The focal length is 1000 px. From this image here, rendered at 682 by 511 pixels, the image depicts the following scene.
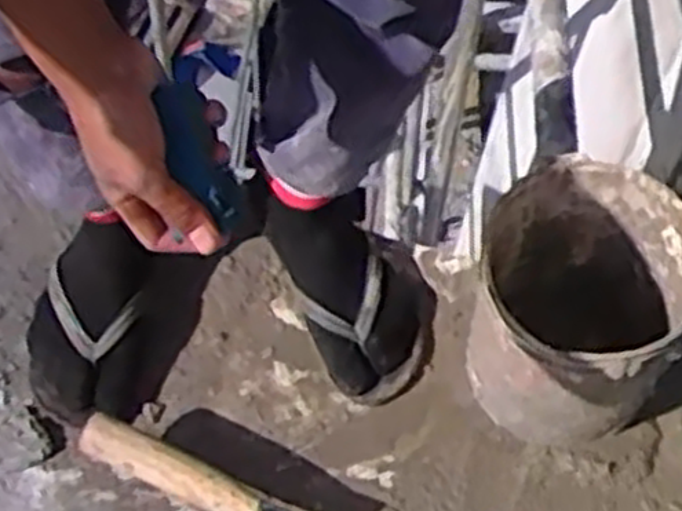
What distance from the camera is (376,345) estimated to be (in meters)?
0.926

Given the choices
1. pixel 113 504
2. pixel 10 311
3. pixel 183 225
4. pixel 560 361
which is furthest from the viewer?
pixel 10 311

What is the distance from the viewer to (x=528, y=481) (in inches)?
34.99

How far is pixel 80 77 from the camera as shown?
0.541 metres

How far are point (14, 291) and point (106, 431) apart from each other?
0.772 feet

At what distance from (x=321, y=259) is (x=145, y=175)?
0.380m

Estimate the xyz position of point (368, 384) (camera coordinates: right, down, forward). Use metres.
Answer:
(0.025, 0.120, 0.924)

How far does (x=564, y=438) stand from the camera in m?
0.887

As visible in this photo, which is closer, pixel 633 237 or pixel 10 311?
pixel 633 237

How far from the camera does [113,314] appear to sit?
90.2cm

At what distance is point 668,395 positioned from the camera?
94.4cm

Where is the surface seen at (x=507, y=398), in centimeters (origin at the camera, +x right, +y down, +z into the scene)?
(14.4, 12.4, 87.4)

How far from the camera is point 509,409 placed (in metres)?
0.888

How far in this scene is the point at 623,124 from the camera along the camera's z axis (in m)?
1.584

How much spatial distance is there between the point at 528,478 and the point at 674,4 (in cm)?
81.9

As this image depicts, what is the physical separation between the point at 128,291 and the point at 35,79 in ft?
0.910

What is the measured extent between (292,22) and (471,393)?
405 mm

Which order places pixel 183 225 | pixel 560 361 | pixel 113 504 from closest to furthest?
pixel 183 225 → pixel 560 361 → pixel 113 504

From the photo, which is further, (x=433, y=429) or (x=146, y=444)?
(x=433, y=429)

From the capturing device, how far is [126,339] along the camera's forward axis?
2.930 feet

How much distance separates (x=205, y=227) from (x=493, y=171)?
2282 millimetres

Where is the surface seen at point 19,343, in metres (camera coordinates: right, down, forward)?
(-0.306, 0.084, 0.936)

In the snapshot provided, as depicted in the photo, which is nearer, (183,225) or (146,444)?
(183,225)
